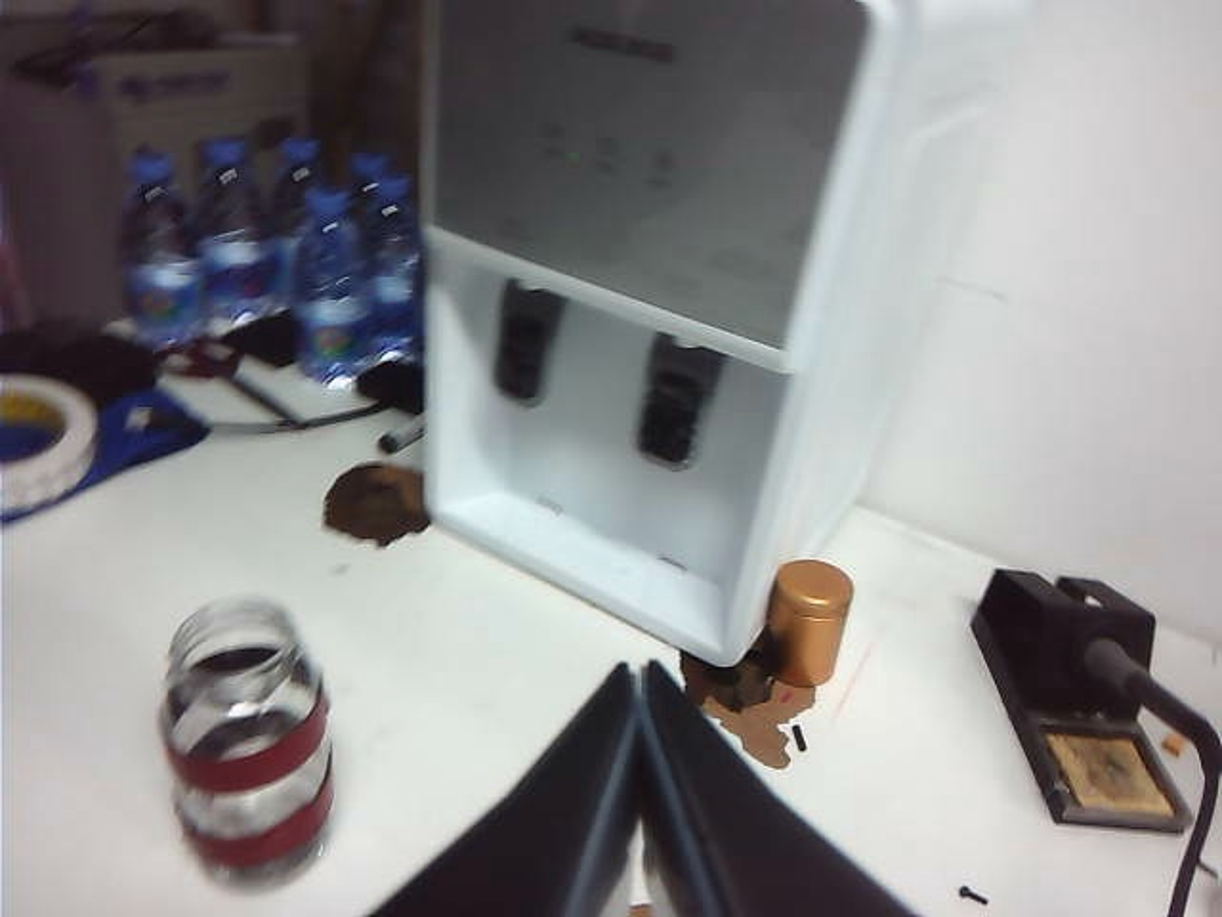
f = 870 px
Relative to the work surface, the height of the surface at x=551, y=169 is 11 inches.
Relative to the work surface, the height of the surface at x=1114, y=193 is 11 inches.
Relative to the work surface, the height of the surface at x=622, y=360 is 7 inches.
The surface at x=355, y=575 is 0 inches above the work surface.
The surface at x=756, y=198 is 12 inches above the work surface.
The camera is 16 inches above the work surface.
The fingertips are 13 inches off the work surface.
